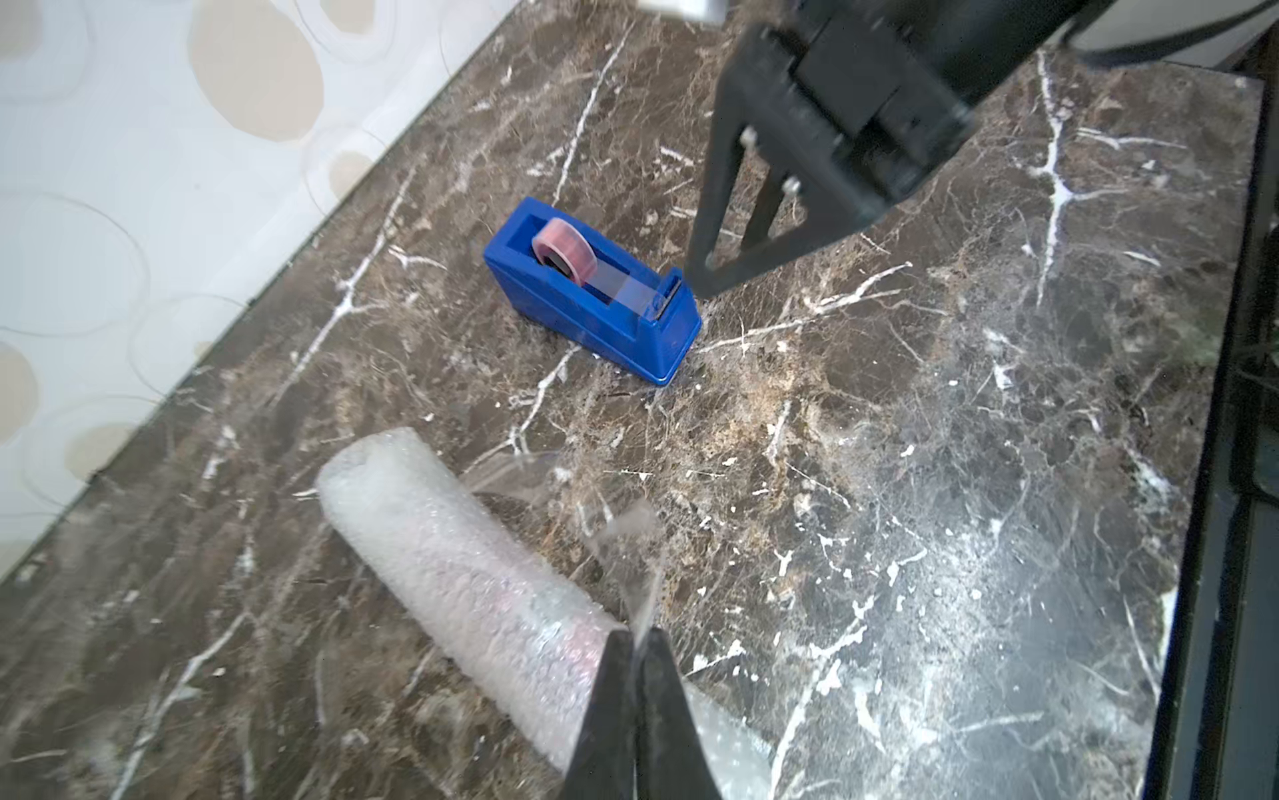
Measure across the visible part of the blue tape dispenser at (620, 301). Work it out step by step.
Real span ≈ 15.9 cm
Edge pixels: (495, 236), (693, 340)
Span in the image = √((693 - 495)² + (340 - 236)²) = 224 px
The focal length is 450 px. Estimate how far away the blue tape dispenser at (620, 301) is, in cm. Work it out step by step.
Depth = focal length × real span / span in the image = 450 × 15.9 / 224 = 31.9 cm
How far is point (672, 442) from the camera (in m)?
0.317
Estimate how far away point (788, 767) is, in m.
0.240
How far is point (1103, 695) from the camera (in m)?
0.232
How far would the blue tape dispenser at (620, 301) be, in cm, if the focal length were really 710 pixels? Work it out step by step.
Depth = focal length × real span / span in the image = 710 × 15.9 / 224 = 50.4 cm
